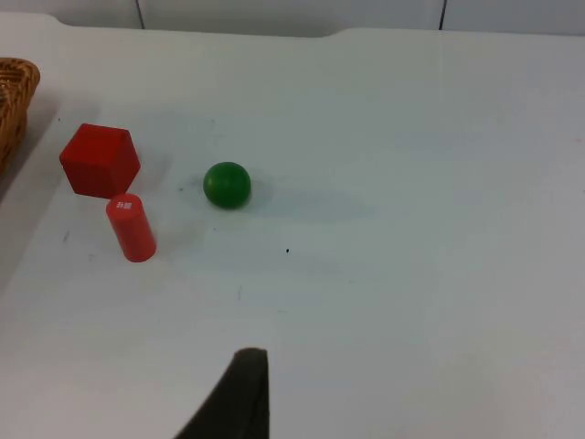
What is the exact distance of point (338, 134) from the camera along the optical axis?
59.6cm

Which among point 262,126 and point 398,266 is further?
point 262,126

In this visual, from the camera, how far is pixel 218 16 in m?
0.74

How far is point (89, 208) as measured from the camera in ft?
1.76

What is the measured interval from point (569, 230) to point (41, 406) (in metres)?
0.46

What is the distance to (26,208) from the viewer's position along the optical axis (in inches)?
21.11

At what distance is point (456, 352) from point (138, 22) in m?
0.60

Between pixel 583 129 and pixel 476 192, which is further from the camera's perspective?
pixel 583 129

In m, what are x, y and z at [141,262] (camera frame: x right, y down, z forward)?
(-0.132, 0.024, 0.492)

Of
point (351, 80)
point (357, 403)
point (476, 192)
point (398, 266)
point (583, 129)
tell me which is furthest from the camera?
point (351, 80)

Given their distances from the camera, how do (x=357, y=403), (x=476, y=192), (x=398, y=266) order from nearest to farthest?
(x=357, y=403) → (x=398, y=266) → (x=476, y=192)

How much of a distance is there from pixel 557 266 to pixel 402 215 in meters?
0.14

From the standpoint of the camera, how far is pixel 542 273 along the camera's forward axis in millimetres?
474

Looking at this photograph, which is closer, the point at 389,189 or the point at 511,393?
the point at 511,393

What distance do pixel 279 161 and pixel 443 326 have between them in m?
0.24

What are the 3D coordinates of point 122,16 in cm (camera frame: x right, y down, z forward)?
(-22.8, -29.4, 75.6)

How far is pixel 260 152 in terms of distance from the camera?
22.90 inches

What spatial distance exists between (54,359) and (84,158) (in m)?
0.18

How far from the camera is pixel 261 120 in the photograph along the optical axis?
2.019 feet

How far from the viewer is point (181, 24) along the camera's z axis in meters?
0.76

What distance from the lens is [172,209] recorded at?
531 mm

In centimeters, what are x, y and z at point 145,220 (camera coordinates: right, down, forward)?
(-12.2, -1.2, 46.8)
